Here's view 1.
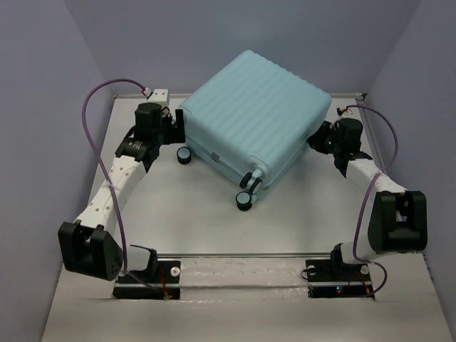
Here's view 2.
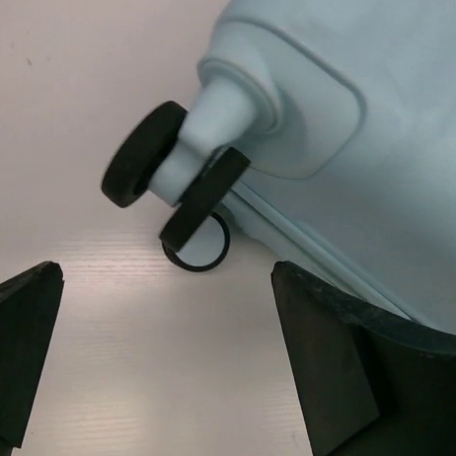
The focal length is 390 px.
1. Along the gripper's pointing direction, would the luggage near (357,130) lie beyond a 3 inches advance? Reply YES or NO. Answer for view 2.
NO
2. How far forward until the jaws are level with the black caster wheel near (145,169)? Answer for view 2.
1.9 inches
